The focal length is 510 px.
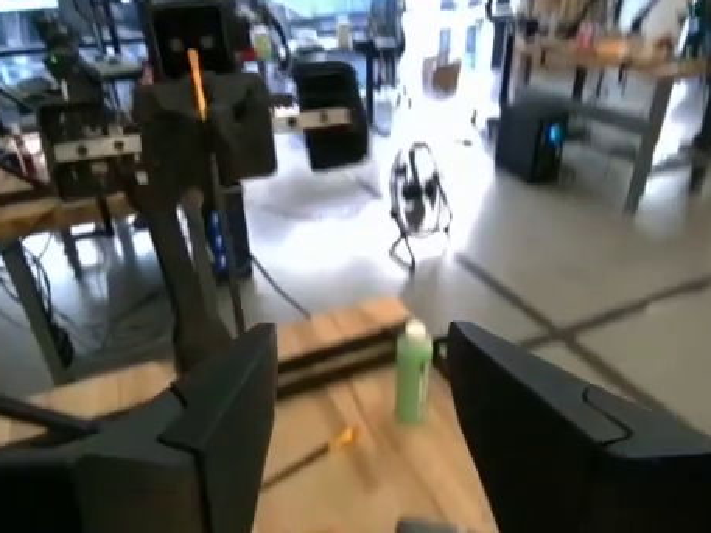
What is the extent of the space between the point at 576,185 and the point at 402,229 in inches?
62.45

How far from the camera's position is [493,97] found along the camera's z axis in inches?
200.55

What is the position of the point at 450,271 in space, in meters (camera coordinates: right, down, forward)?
(0.504, 0.024, 2.754)

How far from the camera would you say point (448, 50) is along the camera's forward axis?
516.2 centimetres

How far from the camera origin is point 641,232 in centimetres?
307.5

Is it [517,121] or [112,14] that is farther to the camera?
[517,121]

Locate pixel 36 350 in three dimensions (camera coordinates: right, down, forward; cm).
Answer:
(-142.2, 37.5, 216.8)

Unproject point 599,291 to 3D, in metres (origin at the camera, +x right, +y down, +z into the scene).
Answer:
(1.203, 0.123, 2.568)

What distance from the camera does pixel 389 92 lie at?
5.32 meters

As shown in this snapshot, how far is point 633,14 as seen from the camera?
3550 mm

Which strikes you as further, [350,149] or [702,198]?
[702,198]

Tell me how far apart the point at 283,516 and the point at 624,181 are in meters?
3.49

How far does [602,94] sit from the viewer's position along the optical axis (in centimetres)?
359.8

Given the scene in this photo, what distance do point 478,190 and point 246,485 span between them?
3752 mm

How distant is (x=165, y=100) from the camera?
0.844ft

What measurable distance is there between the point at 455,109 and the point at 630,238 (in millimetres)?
2822

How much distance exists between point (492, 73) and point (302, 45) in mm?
2026

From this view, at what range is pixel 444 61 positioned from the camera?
5.22m

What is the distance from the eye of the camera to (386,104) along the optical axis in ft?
17.79

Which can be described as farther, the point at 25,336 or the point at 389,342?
the point at 25,336

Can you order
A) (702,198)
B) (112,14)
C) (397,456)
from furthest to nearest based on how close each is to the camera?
(702,198) > (112,14) > (397,456)

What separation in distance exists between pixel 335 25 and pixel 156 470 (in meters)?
4.92

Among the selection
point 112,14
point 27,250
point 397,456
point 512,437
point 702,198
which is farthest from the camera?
point 702,198
